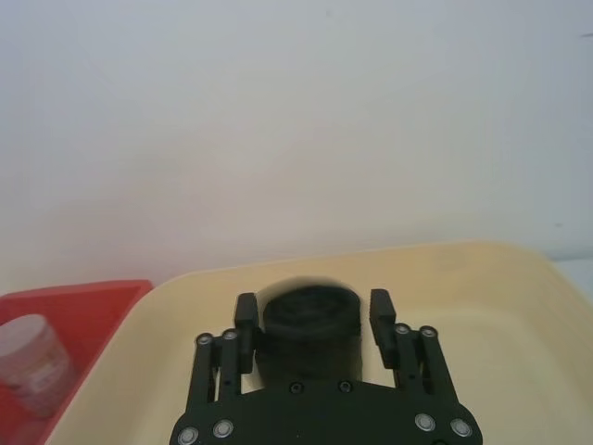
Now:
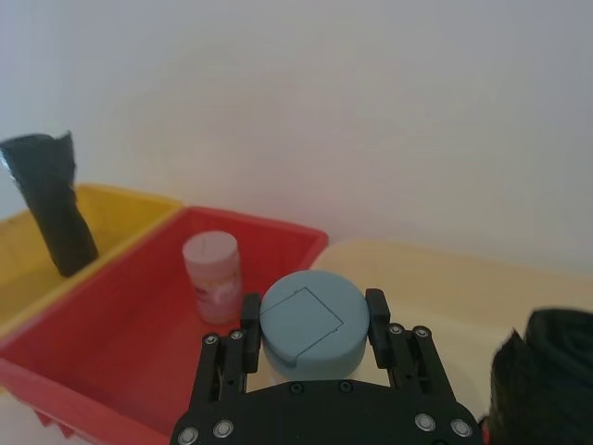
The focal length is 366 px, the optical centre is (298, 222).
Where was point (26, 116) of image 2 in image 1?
out of view
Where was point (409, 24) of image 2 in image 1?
[189, 52]
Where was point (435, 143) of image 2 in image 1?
[251, 154]
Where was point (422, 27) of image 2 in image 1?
[202, 53]
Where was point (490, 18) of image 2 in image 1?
[253, 35]
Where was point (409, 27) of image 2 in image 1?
[190, 55]
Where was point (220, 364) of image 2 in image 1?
on the gripper
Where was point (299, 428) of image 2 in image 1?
on the gripper
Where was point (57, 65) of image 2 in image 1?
out of view
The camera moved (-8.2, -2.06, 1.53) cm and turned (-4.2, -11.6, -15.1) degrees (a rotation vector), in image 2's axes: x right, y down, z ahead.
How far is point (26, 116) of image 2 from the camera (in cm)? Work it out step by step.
In image 1: out of view, so can't triangulate
Depth by eye: about 58.4 cm
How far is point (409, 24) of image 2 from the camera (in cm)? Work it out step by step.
In image 1: (189, 52)
Lens distortion: small
Without the rotation = (189, 52) rotated by (4.2, 11.6, 15.1) degrees = (314, 10)
Parallax in x = 314 - 409 = -95 px
Pixels from centre = 314 - 298 = 16 px
Depth = (focal length * move right - pixels from centre * move ahead) / parallax = (366 * (-8.2) - 16 * 1.53) / (-95) = (-3001.2 - 24.48) / (-95) = -3025.68 / (-95) = 31.8 cm
